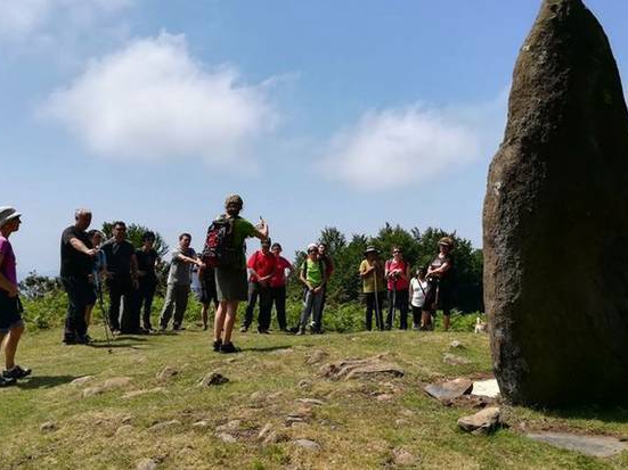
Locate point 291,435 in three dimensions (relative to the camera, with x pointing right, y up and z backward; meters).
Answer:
(-0.19, -1.69, -5.76)

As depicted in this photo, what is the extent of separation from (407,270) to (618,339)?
8648mm

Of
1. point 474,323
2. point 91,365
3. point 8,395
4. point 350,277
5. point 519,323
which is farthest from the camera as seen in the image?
point 350,277

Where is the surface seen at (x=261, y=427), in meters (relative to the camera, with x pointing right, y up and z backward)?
(-0.47, -1.73, -6.14)

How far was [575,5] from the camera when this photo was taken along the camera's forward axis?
6866 mm

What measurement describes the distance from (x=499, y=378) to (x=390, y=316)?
865cm

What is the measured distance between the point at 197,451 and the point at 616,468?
3236mm

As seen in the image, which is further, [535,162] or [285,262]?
[285,262]

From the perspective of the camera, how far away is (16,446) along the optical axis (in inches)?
248

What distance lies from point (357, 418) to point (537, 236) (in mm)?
2419

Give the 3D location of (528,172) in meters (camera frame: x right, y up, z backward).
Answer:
(2.08, 0.61, -6.57)

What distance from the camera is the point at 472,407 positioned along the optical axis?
6769 millimetres

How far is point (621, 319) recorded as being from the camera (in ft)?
22.0

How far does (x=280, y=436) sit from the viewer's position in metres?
5.75

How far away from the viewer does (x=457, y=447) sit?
18.1 feet

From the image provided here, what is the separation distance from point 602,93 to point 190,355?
6510 millimetres

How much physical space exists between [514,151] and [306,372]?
379 cm

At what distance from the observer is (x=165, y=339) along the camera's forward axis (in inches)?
527

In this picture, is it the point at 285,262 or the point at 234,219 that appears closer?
the point at 234,219

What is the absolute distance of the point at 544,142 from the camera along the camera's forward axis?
6.55 meters

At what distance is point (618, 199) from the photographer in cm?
674

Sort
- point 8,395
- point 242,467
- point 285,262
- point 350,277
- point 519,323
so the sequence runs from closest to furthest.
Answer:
point 242,467
point 519,323
point 8,395
point 285,262
point 350,277

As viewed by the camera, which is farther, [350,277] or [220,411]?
[350,277]
